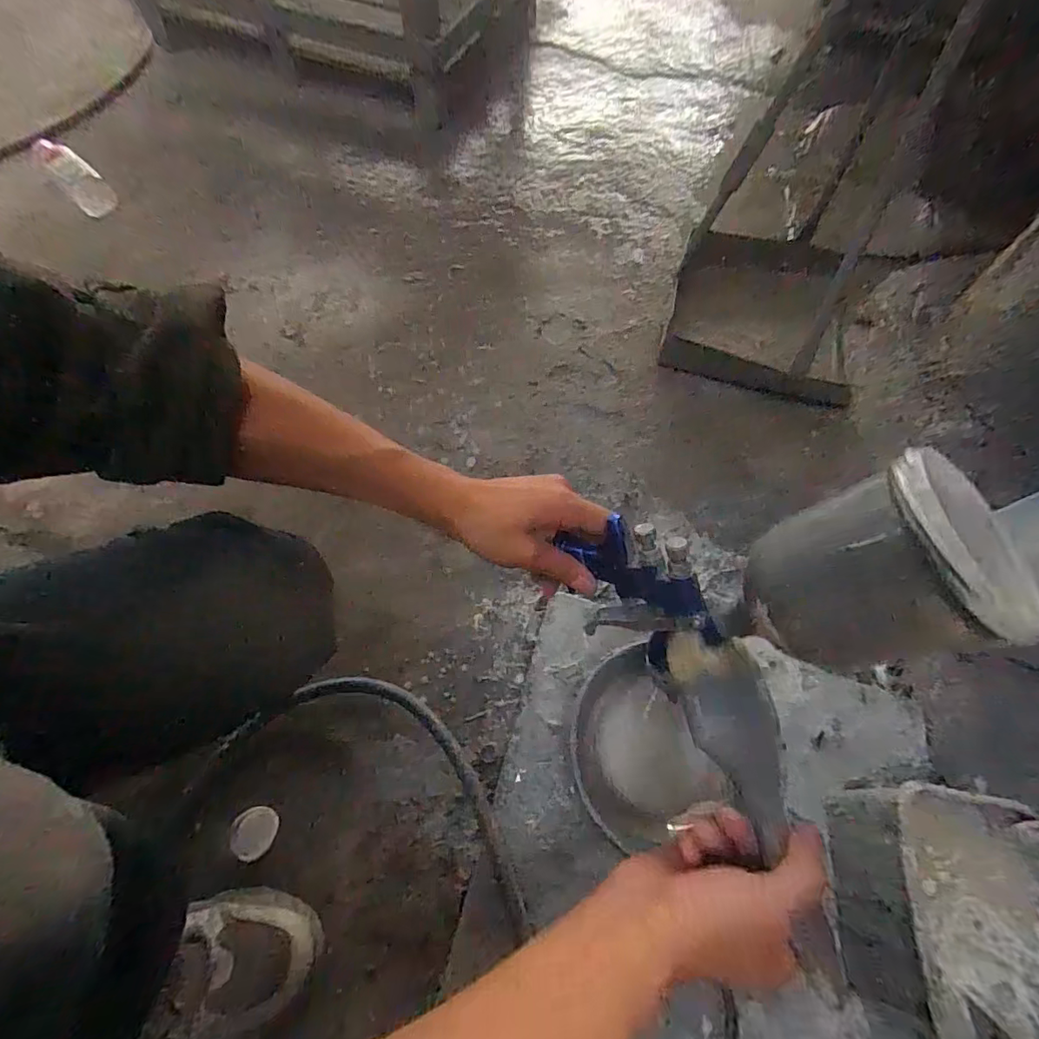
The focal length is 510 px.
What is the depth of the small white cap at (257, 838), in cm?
49.2
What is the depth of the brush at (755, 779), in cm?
29.6
